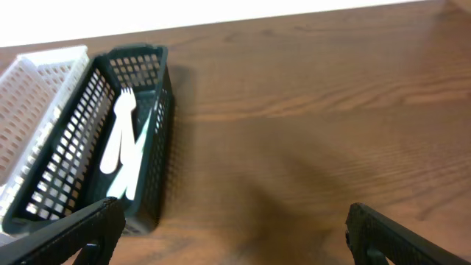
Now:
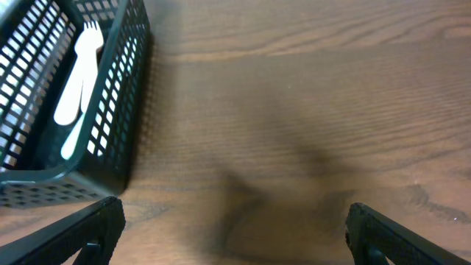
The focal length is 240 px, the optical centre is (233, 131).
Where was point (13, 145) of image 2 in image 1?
[73, 191]
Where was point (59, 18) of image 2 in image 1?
[104, 87]
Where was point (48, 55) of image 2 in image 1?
[95, 116]
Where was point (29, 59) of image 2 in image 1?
[84, 123]
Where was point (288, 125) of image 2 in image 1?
[282, 176]
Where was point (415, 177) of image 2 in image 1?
hidden
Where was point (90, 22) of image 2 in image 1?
[126, 88]
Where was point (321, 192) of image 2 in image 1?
[307, 230]
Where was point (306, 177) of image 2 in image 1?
[296, 218]
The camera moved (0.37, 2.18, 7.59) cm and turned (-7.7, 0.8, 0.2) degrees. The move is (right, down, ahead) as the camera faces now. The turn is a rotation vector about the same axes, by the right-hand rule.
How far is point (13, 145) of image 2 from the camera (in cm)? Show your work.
In image 1: (73, 191)
Lens distortion: small
Corrected for the turn = (73, 191) rotated by (7.7, -0.8, -0.2) degrees = (72, 159)
Disparity in x = 72 - 13 = 59 px
Pixels from centre = 72 - 233 = -161 px
Depth = (focal length * move right - pixels from centre * move ahead) / disparity = (240 * 0.37 - (-161) * 7.59) / 59 = (88.8 - (-1221.99)) / 59 = 1310.79 / 59 = 22.2 cm
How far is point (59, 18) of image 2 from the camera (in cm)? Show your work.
In image 1: (104, 87)
Lens distortion: small
Corrected for the turn = (104, 87) rotated by (7.7, -0.8, -0.2) degrees = (95, 53)
Disparity in x = 95 - 59 = 36 px
Pixels from centre = 95 - 233 = -138 px
Depth = (focal length * move right - pixels from centre * move ahead) / disparity = (240 * 0.37 - (-138) * 7.59) / 36 = (88.8 - (-1047.42)) / 36 = 1136.22 / 36 = 31.6 cm
